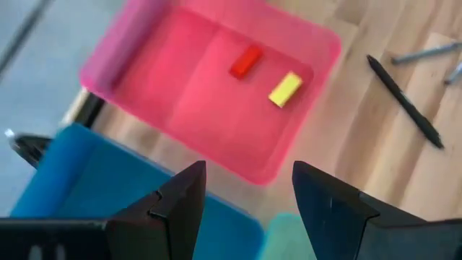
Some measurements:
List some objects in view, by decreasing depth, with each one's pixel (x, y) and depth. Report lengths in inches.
pink plastic tray: [167, 63], 13.3 in
red block: [243, 65], 12.6 in
blue plastic tray: [82, 173], 12.5 in
yellow block: [290, 84], 12.2 in
black pen: [426, 128], 11.3 in

